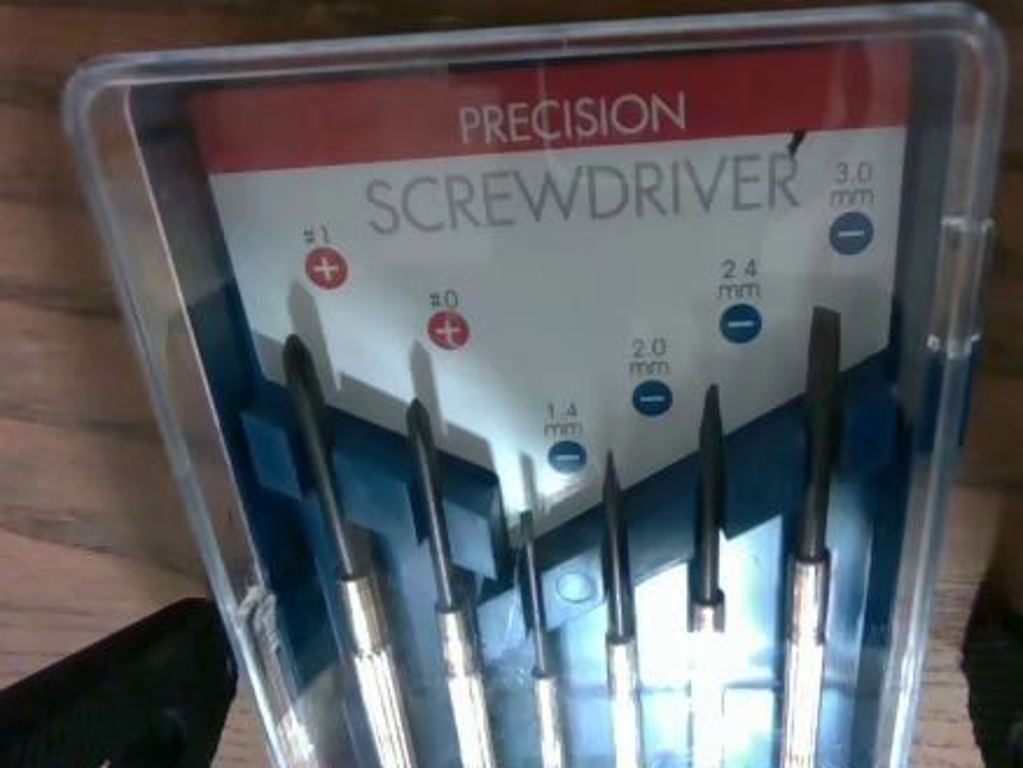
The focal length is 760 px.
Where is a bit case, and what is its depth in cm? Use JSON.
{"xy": [554, 271], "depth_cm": 7.5}
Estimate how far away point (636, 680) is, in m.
0.09
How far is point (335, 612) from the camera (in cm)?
8.7
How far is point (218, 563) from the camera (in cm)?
9.1
